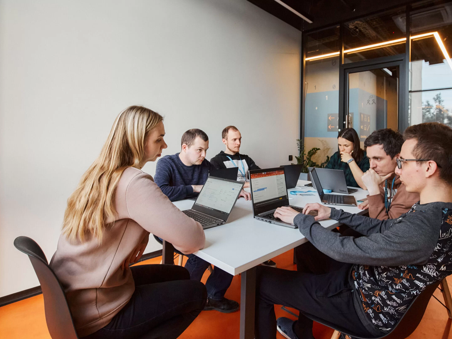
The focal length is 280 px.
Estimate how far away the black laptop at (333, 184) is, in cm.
223.4
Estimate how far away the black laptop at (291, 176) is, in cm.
275.2
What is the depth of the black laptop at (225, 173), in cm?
228.5
